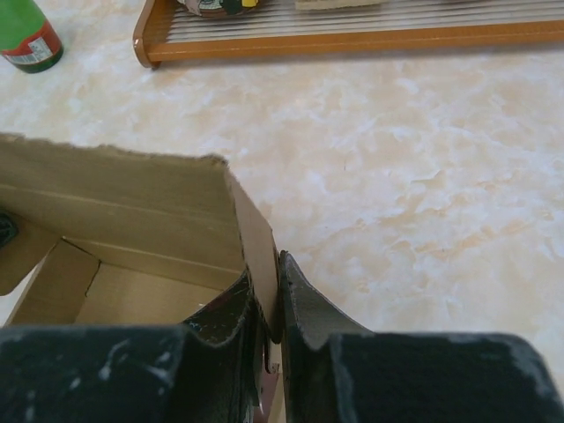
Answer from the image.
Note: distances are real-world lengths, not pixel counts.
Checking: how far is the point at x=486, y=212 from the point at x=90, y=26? 0.499 metres
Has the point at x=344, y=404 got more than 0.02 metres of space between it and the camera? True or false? true
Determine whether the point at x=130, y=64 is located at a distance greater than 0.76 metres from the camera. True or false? false
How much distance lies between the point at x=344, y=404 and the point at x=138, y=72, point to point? 0.427 metres
